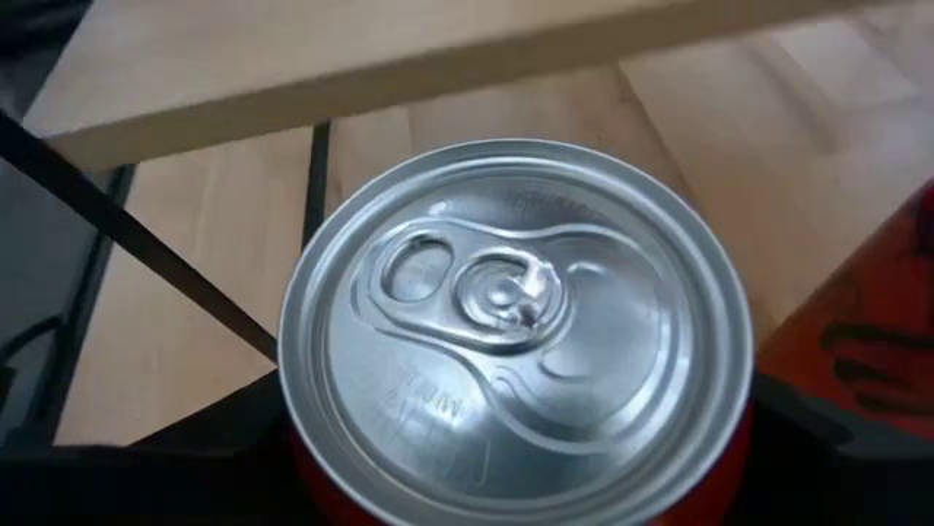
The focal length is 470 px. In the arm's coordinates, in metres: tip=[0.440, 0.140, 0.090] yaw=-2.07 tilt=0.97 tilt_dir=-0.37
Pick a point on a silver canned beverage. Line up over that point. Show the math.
Silver canned beverage: at (517, 329)
Going straight down, the gripper lands at: (507, 344)
Offset right in the picture ~ 0.006 m
Offset up in the picture ~ -0.016 m (measured in the arm's xy plane; from this camera angle, the point appears above the landing spot)
Picture right, in the arm's axes = (cos(yaw), sin(yaw)) = (cos(-2.07), sin(-2.07)) = (-0.479, -0.878)
Picture up, in the arm's axes = (-sin(yaw), cos(yaw)) = (0.878, -0.479)
Move = offset right * picture right + offset up * picture up = 0.006 * (-0.479, -0.878) + (-0.016) * (0.878, -0.479) = (-0.017, 0.002) m
Target = tip + move = (0.440, 0.140) + (-0.017, 0.002) = (0.423, 0.142) m
Distance to move = sqrt((-0.017)**2 + 0.002**2) = 0.017 m
Lined up before the move (within 0.02 m)? 0.017 < 0.02, so yes
